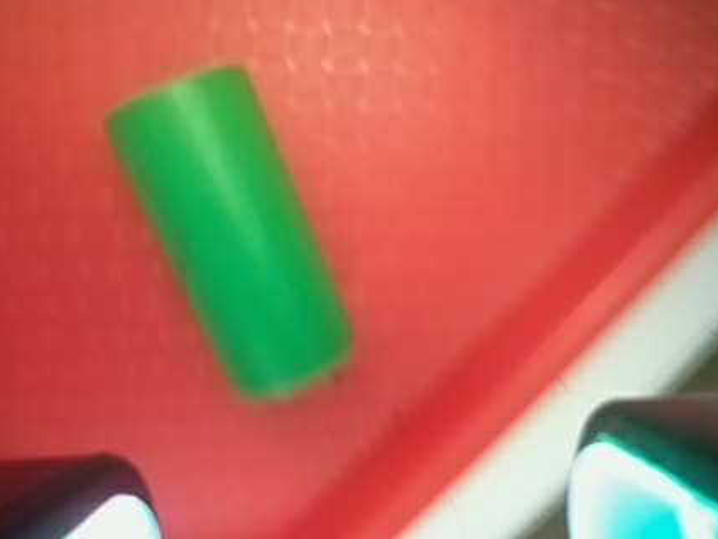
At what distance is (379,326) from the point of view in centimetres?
14.5

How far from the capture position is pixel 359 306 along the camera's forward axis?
0.472 feet

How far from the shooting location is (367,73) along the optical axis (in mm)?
136

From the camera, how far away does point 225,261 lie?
122 mm

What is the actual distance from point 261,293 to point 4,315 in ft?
0.219

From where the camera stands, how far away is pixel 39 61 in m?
0.126

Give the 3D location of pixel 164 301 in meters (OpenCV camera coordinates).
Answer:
(-0.048, 0.008, 0.139)

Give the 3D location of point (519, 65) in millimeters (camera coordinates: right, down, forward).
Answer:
(40, -52, 140)

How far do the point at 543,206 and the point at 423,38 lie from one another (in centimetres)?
5.2

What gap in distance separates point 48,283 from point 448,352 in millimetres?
102

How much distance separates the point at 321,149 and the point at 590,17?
0.253ft

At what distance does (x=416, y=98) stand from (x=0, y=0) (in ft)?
0.322

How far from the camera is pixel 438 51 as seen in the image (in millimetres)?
137

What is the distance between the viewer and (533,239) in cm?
14.6

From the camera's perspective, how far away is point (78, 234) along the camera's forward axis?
0.134 meters

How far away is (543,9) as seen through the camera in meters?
0.139

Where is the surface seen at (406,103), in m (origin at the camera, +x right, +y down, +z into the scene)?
(0.012, -0.041, 0.138)

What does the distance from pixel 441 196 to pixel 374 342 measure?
41 mm
